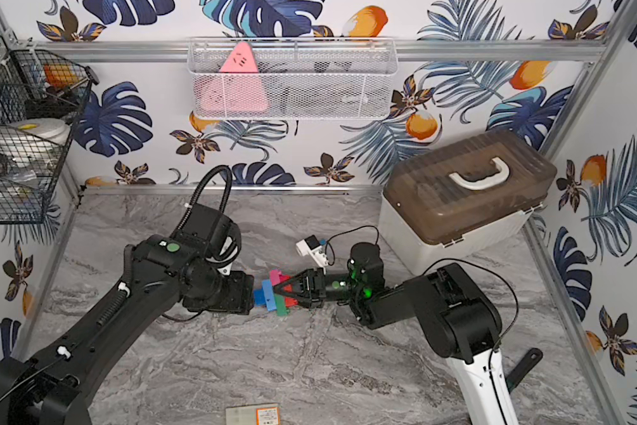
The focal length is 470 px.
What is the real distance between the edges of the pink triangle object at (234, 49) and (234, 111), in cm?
11.5
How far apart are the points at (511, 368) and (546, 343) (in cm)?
10.5
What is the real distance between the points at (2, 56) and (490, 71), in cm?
99.3
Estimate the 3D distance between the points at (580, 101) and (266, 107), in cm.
68.5
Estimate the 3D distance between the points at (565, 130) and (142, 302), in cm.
103.1
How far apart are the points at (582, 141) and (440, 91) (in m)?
0.361
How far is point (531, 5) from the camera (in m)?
0.902
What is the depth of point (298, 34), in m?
0.946
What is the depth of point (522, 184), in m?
0.966
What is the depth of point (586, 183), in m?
1.039
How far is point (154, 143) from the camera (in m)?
1.176
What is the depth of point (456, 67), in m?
0.998
